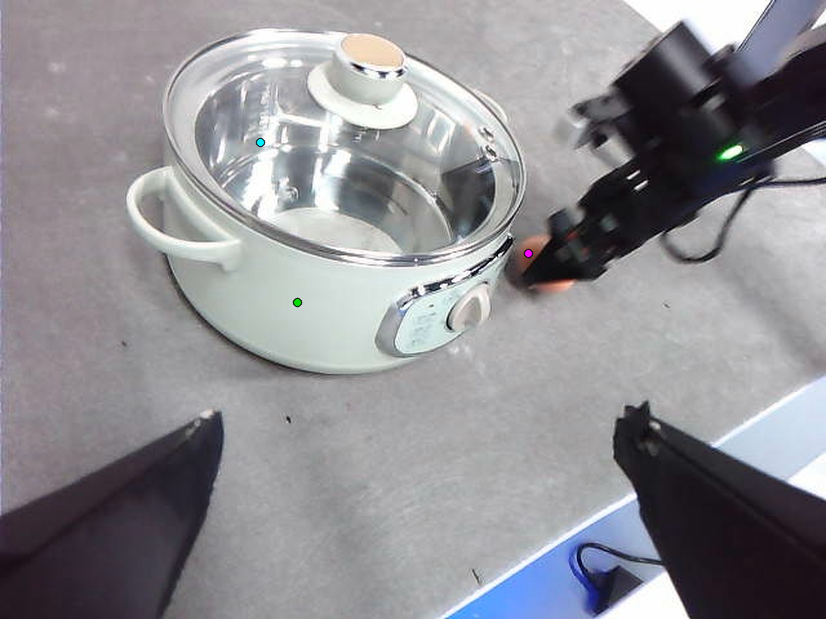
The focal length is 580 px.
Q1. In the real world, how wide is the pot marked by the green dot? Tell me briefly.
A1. Looks like 8.7 inches.

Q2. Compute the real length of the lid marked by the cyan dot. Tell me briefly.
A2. About 9.4 inches, I think.

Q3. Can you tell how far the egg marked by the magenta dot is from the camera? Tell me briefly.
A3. 20.9 inches from the camera.

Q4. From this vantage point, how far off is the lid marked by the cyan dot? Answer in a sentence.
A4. The camera is 17.7 inches from the lid marked by the cyan dot.

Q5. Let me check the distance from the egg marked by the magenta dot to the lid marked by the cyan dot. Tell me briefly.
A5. Just about 9.7 inches.

